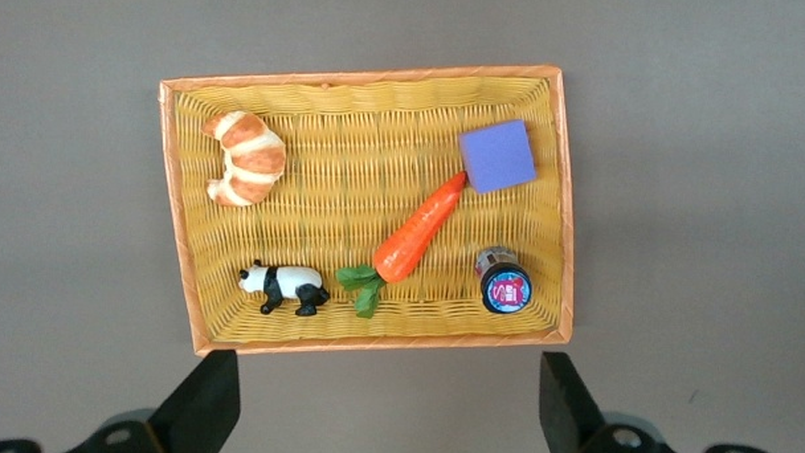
**How far should you strafe to line up with the basket at column 371, row 137, in metres?**
0.045 meters to the left

**Does pointing the jaws straight at the basket at column 371, row 137 require an upward or a downward shift in the gripper camera image?**
Up

